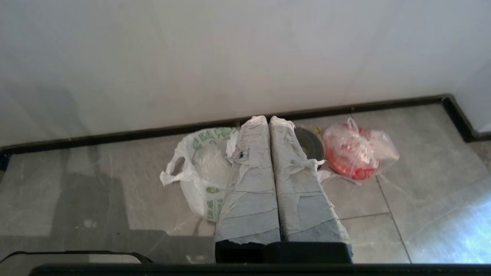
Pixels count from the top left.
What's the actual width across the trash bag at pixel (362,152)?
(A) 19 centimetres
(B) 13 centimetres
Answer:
A
